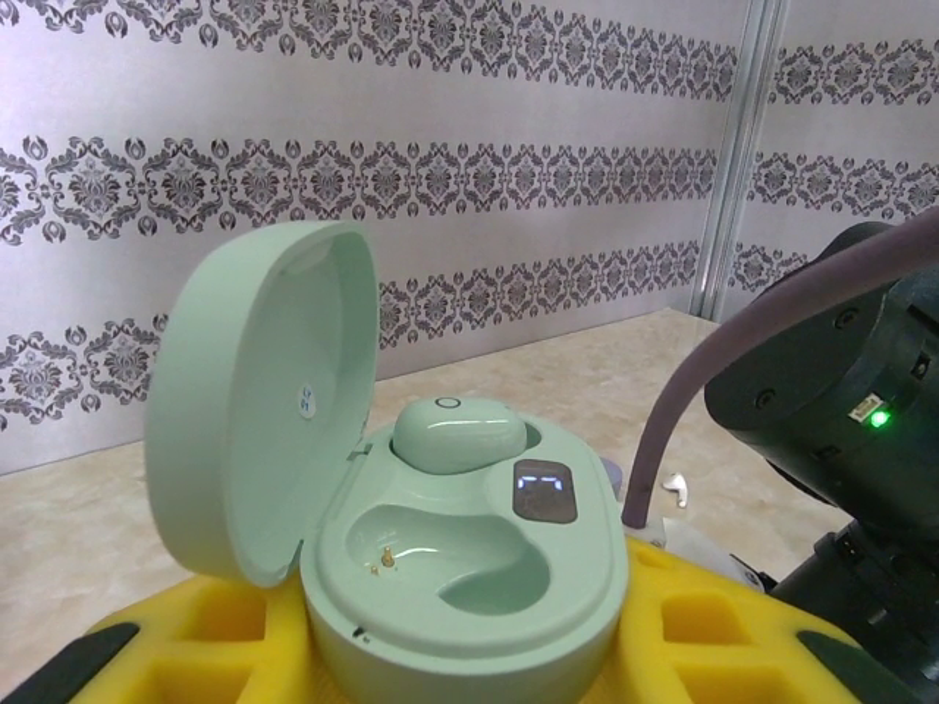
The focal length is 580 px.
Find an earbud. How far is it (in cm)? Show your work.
Position in the image: (445, 436)
Endpoints: (393, 436), (525, 436)
Apparent span = 525 - 393 = 132 px
Physical span: about 2.2 cm
Depth = focal length * physical span / apparent span = 580 * 2.2 / 132 = 9.7 cm
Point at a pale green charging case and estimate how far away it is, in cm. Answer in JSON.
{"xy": [455, 590], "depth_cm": 7.3}
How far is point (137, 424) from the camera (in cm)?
47.2
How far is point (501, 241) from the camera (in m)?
0.65
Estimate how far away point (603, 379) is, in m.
0.64
